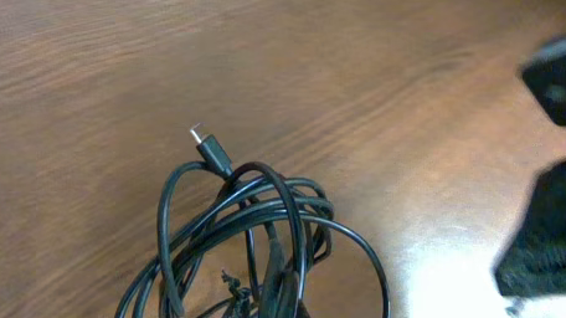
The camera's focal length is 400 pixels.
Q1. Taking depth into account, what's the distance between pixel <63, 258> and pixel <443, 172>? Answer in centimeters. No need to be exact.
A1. 36 cm

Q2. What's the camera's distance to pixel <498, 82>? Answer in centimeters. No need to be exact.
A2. 53 cm

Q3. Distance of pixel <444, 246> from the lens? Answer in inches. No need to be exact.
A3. 15 in

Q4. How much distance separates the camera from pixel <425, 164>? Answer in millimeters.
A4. 418 mm

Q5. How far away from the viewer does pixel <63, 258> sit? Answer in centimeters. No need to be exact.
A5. 26 cm

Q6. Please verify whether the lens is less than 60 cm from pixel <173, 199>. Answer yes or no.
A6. yes

